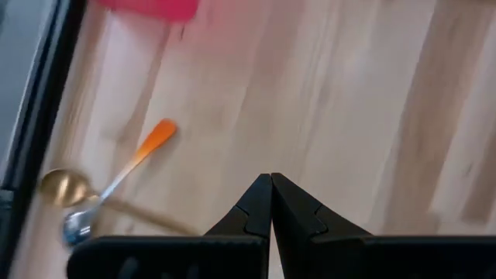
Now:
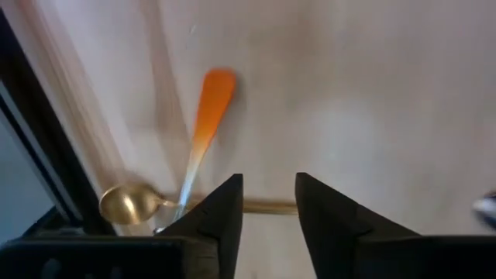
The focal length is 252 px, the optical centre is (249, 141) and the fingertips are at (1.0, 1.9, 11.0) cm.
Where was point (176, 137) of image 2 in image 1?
[127, 148]
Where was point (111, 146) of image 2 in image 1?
[81, 141]
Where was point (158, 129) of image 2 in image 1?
[119, 140]
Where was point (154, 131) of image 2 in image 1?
[115, 141]
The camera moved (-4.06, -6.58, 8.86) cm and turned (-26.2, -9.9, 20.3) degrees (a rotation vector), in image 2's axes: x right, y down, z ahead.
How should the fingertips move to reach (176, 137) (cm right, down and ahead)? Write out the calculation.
Same point in image 1: (127, 148)
Lens distortion: small
With the camera's turn undone = (127, 148) rotated by (26.2, 9.9, -20.3) degrees = (161, 68)
Shift in y = 68 - 137 = -69 px
Pixels from centre = 68 - 141 = -73 px
Depth = (focal length · move down - pixels from centre · move ahead) / shift = (252 · (-6.58) - (-73) · 8.86) / (-69) = (-1658.16 - (-646.78)) / (-69) = -1011.38 / (-69) = 14.7 cm
Right of the camera = (x - centre x) · depth / focal length = (176 - 249) · 14.7 / 252 = -4.3 cm
Down from the camera = (y - centre y) · depth / focal length = (137 - 141) · 14.7 / 252 = -0.2 cm
Offset = (right, down, depth) - fingertips = (-4.3, -0.2, 14.7) - (1.0, 1.9, 11.0) = (-5.3, -2.1, 3.7) cm
Between the fingers? no
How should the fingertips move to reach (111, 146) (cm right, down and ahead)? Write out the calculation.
Same point in image 1: (81, 141)
Lens distortion: small
With the camera's turn undone = (81, 141) rotated by (26.2, 9.9, -20.3) degrees = (121, 78)
Shift in y = 78 - 146 = -68 px
Pixels from centre = 78 - 141 = -63 px
Depth = (focal length · move down - pixels from centre · move ahead) / shift = (252 · (-6.58) - (-63) · 8.86) / (-68) = (-1658.16 - (-558.18)) / (-68) = -1099.98 / (-68) = 16.2 cm
Right of the camera = (x - centre x) · depth / focal length = (111 - 249) · 16.2 / 252 = -8.9 cm
Down from the camera = (y - centre y) · depth / focal length = (146 - 141) · 16.2 / 252 = 0.3 cm
Offset = (right, down, depth) - fingertips = (-8.9, 0.3, 16.2) - (1.0, 1.9, 11.0) = (-9.9, -1.6, 5.2) cm
Between the fingers? no
